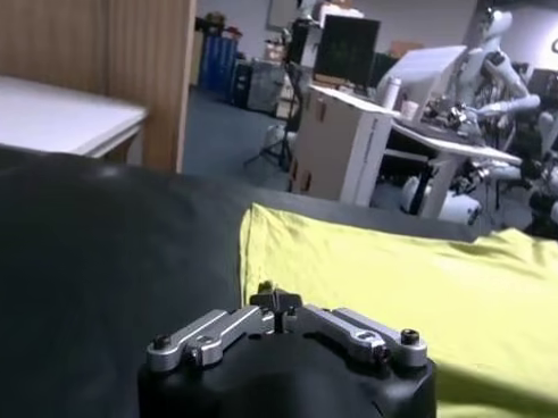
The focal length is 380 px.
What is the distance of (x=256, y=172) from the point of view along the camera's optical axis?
3.282 m

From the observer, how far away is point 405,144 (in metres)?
3.846

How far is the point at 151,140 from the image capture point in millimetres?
1119

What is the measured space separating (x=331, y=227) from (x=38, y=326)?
352 mm

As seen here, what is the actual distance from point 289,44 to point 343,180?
218.8 cm

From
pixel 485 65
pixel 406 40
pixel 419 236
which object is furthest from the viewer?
pixel 406 40

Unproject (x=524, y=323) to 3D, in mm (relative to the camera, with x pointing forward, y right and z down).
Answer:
(392, 251, 117)

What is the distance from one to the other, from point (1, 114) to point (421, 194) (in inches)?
90.11

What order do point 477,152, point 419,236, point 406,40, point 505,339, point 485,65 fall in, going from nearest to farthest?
point 505,339
point 419,236
point 477,152
point 485,65
point 406,40

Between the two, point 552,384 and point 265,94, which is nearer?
point 552,384

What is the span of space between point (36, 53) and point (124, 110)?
21.59 inches

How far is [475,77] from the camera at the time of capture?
2704 mm

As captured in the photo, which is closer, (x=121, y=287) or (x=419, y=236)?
(x=121, y=287)

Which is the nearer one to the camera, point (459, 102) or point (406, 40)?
point (459, 102)

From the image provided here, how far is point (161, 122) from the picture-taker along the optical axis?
107.2 centimetres

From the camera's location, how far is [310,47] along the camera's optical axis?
286.4 cm

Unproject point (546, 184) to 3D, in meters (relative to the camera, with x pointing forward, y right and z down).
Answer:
(1.578, 1.094, -0.100)

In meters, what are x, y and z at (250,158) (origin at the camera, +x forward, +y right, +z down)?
(3.650, -0.283, -0.494)

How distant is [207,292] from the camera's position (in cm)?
33.2

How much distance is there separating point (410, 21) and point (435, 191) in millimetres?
6913

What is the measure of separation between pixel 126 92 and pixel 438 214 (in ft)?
4.294

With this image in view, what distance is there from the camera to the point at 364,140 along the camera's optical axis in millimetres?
1207

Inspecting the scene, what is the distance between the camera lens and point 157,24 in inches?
39.75
